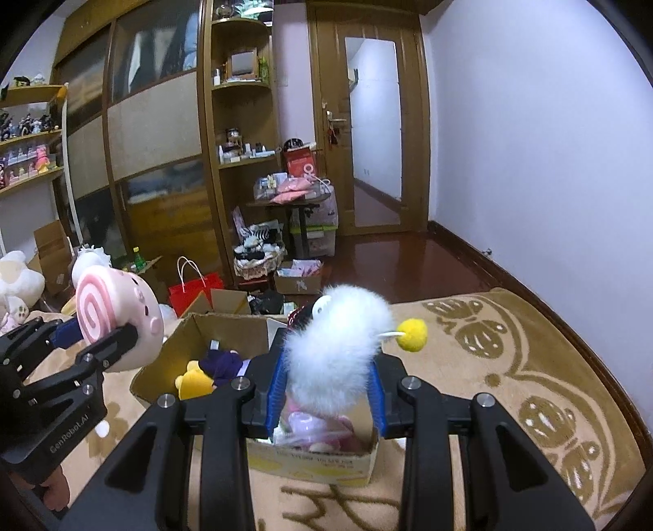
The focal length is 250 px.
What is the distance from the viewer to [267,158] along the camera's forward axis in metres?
1.234

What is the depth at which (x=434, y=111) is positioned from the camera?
5.213ft

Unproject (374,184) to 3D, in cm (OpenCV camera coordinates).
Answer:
(38.6, -69.2, 190.4)

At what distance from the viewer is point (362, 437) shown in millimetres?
237

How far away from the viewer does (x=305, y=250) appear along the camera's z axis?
1400 mm

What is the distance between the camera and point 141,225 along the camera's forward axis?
1.256 meters

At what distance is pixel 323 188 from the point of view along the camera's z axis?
1320 millimetres

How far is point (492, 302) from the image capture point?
433mm

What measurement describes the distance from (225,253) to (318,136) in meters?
1.049

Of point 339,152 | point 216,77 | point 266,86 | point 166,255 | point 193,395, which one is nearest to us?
point 193,395

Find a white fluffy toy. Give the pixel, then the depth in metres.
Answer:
(339,347), 0.088 metres

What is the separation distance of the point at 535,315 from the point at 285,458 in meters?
0.530

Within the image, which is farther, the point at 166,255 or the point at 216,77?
the point at 166,255

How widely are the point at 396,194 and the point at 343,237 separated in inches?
22.43

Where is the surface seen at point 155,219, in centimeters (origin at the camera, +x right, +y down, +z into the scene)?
(-104.5, -31.7, 126.7)

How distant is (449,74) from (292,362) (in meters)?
2.067

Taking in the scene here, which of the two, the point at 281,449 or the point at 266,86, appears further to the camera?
the point at 266,86

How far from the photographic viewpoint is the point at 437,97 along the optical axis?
1495 mm
